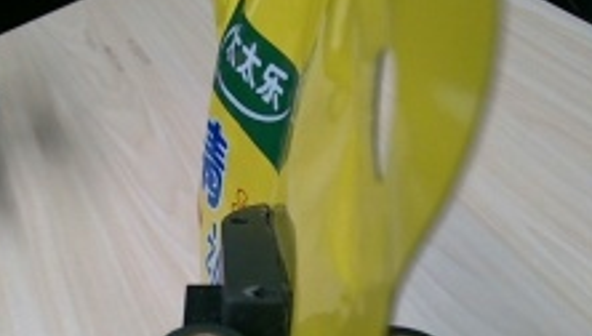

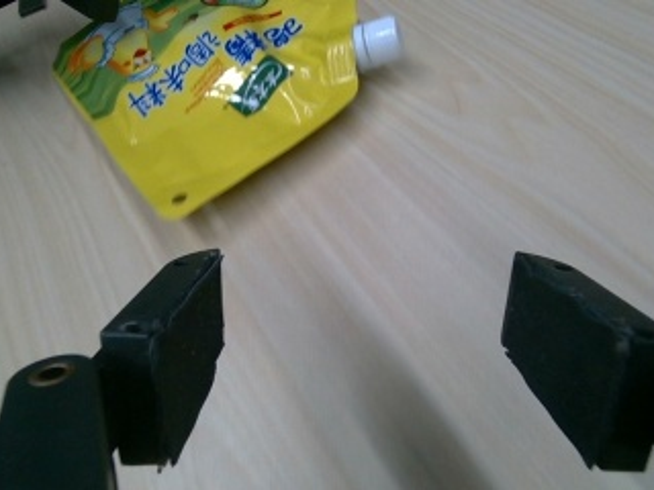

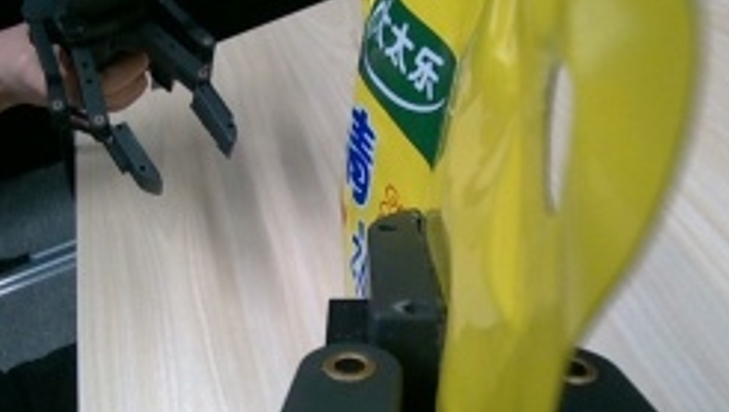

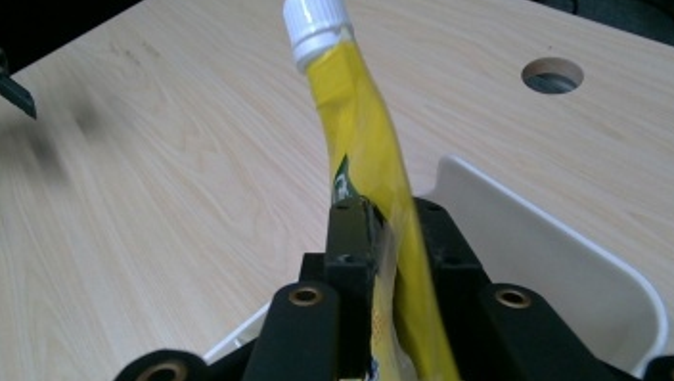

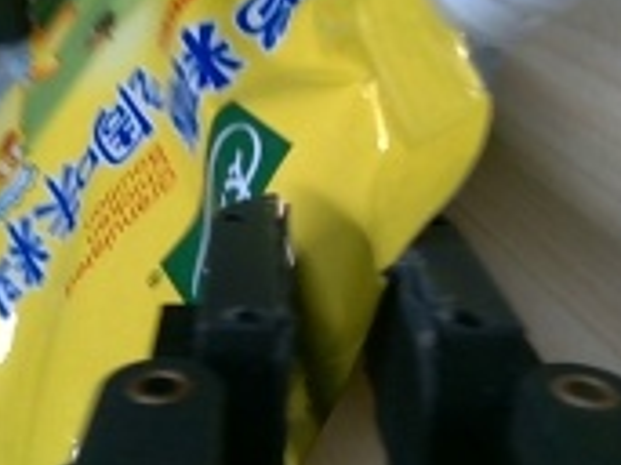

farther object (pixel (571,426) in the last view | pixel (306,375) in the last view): pixel (306,375) in the last view
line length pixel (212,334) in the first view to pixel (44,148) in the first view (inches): 18
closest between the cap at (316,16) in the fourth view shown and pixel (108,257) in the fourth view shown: cap at (316,16) in the fourth view shown
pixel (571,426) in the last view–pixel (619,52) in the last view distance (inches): 3
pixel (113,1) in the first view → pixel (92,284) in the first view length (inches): 14
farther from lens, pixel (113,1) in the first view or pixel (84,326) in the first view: pixel (113,1) in the first view
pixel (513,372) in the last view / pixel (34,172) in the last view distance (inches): 5
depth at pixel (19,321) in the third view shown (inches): 51
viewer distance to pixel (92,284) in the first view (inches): 15
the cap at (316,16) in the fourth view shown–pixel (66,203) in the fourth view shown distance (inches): 16
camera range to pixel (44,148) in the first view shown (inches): 19
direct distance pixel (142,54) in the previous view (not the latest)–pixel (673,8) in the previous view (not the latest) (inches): 62
